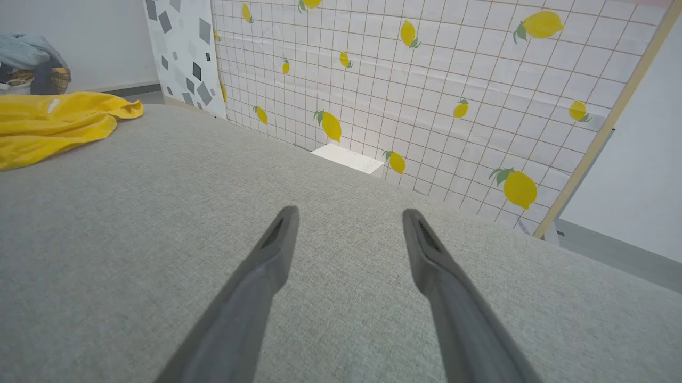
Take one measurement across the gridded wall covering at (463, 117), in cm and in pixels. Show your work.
Actual size ≈ 122.8 cm
Opposite edges: (228, 117), (606, 117)
Apparent size = 606 - 228 = 378 px
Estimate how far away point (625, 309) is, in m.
0.18
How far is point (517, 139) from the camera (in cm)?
61.9
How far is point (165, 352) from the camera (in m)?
0.12
